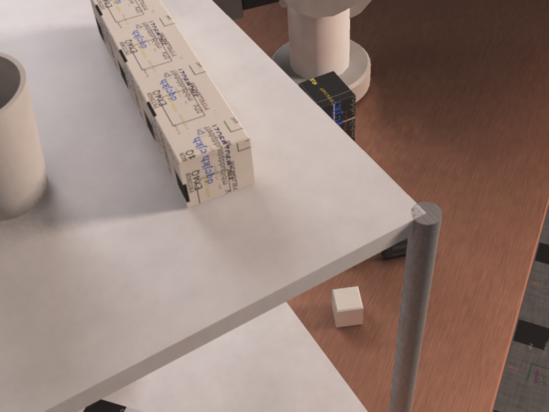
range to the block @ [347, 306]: 751 mm
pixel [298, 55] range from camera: 971 mm
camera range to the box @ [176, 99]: 454 mm
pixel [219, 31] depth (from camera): 564 mm
